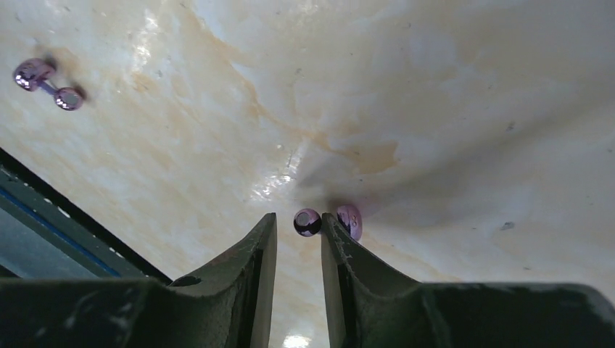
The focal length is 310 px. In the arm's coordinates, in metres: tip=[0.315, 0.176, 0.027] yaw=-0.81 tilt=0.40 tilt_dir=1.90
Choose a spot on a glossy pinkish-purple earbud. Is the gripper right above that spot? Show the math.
Glossy pinkish-purple earbud: pixel (308, 221)
Where the gripper would land: (299, 219)
Gap right in the picture ≈ 0.006 m
Gap up in the picture ≈ 0.002 m
Picture right, in the arm's axes = (cos(yaw), sin(yaw)) = (cos(-0.81), sin(-0.81)) = (0.689, -0.724)
Picture up, in the arm's axes = (-sin(yaw), cos(yaw)) = (0.724, 0.689)
Move = gap right × picture right + gap up × picture up = 0.006 × (0.689, -0.724) + 0.002 × (0.724, 0.689) = (0.006, -0.003) m
Target = tip + move = (0.315, 0.176) + (0.006, -0.003) = (0.321, 0.173) m
Length of the move = √(0.006² + (-0.003)²) = 0.007 m
Lined up (within 0.02 m)? 0.007 < 0.02, so yes
